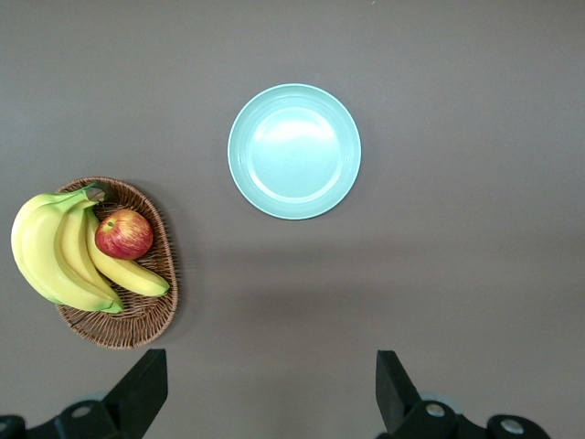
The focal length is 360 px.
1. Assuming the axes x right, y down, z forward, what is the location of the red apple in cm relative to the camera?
(-24.2, 1.4, 50.0)
